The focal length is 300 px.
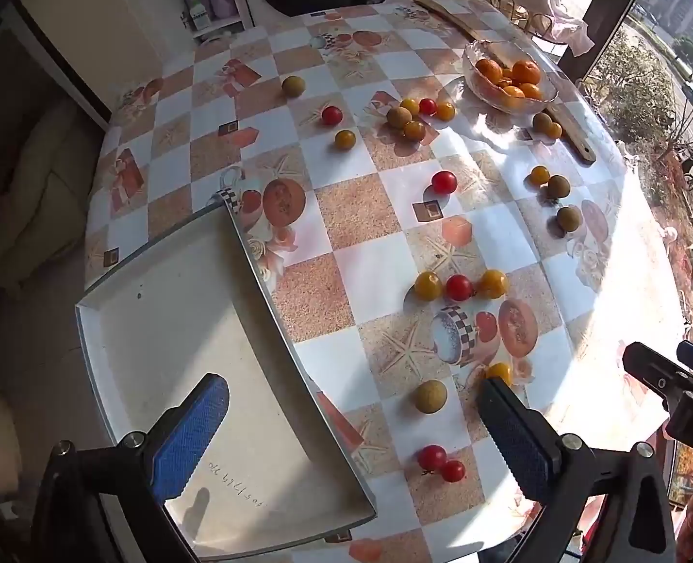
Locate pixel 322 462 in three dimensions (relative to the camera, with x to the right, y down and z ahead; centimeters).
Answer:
(-2.1, 15.1, 21.8)

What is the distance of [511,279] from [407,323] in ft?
0.353

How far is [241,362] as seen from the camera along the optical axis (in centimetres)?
23.9

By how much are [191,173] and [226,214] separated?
0.098 m

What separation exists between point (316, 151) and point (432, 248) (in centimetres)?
15.2

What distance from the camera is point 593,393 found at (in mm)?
214

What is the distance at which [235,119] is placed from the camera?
30.9 centimetres

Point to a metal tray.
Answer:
[193,347]

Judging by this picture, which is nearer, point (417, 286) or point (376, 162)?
point (417, 286)

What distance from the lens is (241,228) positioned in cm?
24.5

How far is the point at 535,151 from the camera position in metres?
0.279

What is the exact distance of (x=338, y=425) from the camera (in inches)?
8.97

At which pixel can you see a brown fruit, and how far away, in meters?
(429, 395), 0.209 meters

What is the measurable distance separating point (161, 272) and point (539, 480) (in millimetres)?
323

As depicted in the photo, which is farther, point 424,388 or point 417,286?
point 417,286

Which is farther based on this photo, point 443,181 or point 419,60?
point 419,60

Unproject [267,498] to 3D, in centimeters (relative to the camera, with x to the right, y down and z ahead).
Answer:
(-7.1, 19.1, 20.8)

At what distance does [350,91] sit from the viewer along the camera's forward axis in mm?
308

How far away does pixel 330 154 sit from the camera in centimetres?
28.6
